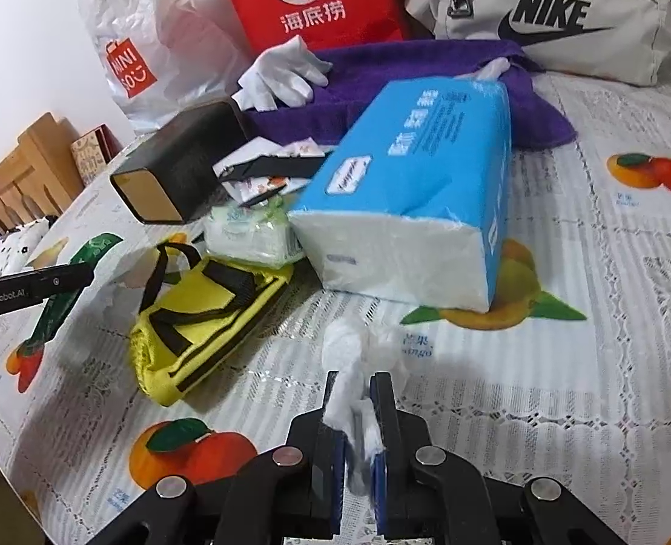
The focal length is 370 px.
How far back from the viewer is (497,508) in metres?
0.058

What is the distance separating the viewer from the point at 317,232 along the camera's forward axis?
16.8cm

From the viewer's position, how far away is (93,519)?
0.454 ft

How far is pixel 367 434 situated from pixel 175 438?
0.418ft

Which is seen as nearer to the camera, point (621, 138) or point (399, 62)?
point (621, 138)

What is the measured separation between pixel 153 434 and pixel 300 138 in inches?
10.73

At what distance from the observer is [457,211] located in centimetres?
13.7

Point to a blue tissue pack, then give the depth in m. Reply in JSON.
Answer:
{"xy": [410, 191], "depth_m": 0.149}

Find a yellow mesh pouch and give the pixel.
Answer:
[204, 312]

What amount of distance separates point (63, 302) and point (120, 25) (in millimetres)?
441

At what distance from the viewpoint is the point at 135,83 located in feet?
1.543

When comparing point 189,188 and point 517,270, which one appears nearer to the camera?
point 517,270

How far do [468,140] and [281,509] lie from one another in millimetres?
166

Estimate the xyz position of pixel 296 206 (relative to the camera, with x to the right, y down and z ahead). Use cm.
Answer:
(-1.8, -3.0, 16.7)

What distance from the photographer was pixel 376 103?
0.730 ft

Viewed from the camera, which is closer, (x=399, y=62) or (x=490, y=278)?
(x=490, y=278)

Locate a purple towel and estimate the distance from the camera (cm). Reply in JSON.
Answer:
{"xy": [398, 57], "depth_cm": 41.7}

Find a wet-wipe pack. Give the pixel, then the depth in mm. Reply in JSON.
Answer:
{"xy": [247, 232], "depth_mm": 174}

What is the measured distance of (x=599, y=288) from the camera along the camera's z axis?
0.151 meters

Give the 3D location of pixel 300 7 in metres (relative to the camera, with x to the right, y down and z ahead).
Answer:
(-0.054, -0.369, 0.423)

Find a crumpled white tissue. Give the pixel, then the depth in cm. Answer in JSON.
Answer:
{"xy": [351, 354], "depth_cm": 12.2}

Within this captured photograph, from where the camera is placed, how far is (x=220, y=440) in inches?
6.19

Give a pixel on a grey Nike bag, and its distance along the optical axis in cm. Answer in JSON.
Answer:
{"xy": [551, 8], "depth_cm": 28.5}
